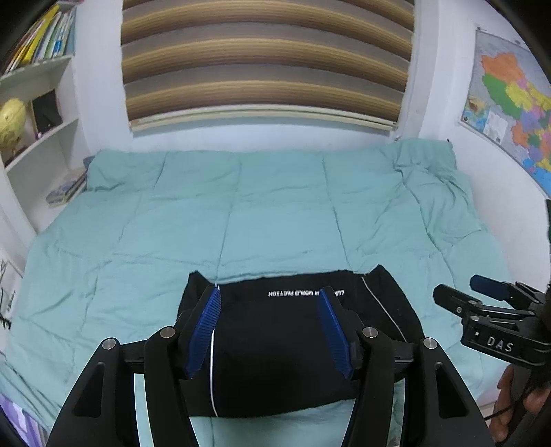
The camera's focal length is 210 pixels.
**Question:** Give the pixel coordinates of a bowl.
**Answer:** This image doesn't seem to have a bowl in it.

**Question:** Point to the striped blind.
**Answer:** <265, 62>

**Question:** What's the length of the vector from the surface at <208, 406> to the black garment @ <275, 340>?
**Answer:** Roughly 20.1 centimeters

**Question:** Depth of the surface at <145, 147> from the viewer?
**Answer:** Roughly 86.8 centimeters

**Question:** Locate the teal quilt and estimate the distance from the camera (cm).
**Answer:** <241, 213>, 73.0 centimeters

